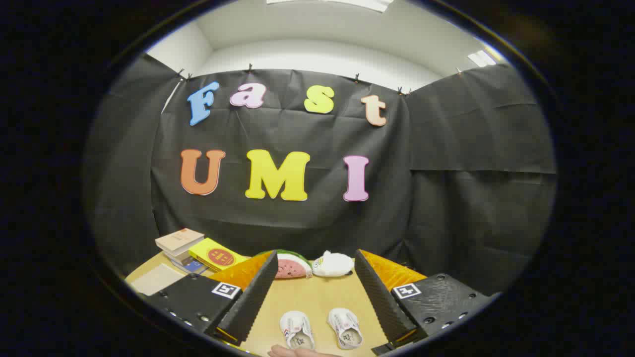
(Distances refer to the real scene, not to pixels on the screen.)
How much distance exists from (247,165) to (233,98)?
1.865ft

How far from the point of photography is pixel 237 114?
2.718 feet

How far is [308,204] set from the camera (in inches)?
35.48

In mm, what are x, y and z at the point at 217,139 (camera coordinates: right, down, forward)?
(-651, -301, 799)

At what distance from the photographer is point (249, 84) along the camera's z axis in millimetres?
839

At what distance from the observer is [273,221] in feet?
2.784

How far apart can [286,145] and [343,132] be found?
0.373 metres

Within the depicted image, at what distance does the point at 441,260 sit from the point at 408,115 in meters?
1.257

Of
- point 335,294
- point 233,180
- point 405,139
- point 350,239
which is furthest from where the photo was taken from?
point 405,139

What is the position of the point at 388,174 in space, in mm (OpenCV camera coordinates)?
(442, -52, 1011)

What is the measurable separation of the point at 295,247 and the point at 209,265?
52.8 centimetres

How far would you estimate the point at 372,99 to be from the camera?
104.9cm

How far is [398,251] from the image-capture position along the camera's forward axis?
1001mm

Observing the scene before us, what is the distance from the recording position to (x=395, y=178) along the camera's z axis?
3.342 feet

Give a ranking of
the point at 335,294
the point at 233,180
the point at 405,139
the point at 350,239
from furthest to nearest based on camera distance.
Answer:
1. the point at 405,139
2. the point at 350,239
3. the point at 233,180
4. the point at 335,294

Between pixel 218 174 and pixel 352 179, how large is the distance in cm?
81.2

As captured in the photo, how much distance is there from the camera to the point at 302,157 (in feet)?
3.010

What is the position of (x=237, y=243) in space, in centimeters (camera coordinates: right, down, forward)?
(-50.6, 42.2, 78.8)

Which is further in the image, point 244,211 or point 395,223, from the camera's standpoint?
point 395,223

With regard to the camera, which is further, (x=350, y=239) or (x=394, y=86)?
(x=394, y=86)

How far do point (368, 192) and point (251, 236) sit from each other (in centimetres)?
78.2

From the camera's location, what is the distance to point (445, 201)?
736mm

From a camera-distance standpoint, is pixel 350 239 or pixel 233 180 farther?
pixel 350 239
